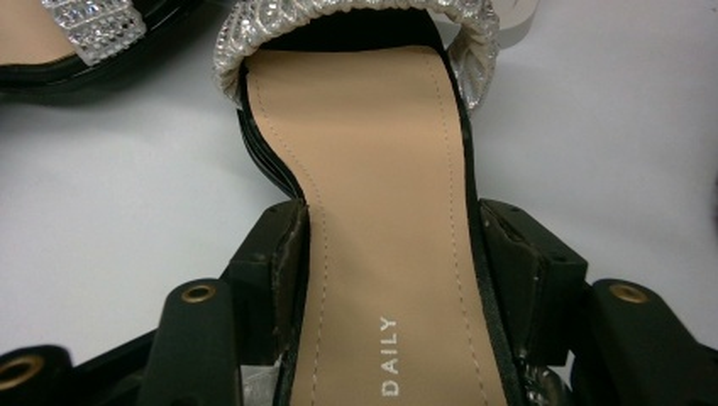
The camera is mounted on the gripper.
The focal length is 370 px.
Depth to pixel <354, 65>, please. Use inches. 5.4 inches
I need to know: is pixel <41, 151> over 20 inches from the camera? no
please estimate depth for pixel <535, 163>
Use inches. 5.9 inches
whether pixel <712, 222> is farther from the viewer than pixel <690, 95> no
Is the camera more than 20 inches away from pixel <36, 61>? no
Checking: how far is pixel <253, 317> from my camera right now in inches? 2.7 inches
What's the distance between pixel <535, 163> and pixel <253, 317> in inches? 5.0 inches
